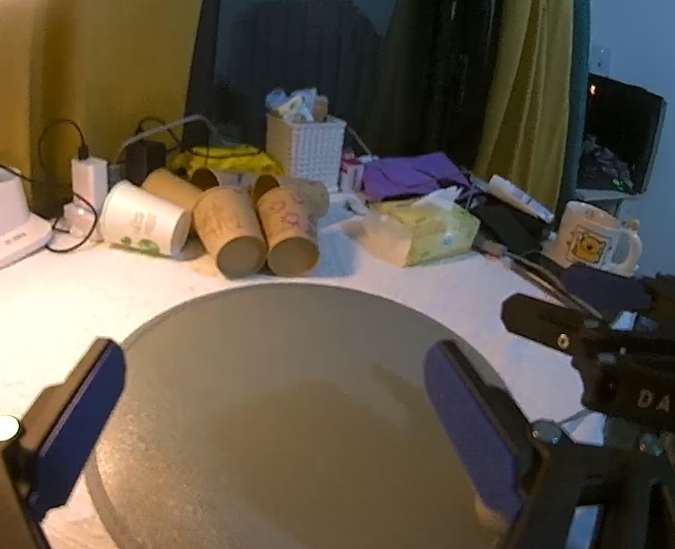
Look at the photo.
Q1. Please compute the straight-line distance between the spot at pixel 95,193 and the spot at pixel 326,229. [cm]
A1. 29.4

Q2. Please compute the straight-line distance between the spot at pixel 117,189 and the spot at pixel 424,413. [cm]
A2. 36.5

Q3. Please compute the straight-line distance between the spot at pixel 540,337 and the spot at pixel 276,355. [cm]
A3. 20.3

Q4. Distance of the spot at pixel 117,189 from the lens in cm?
A4. 38.5

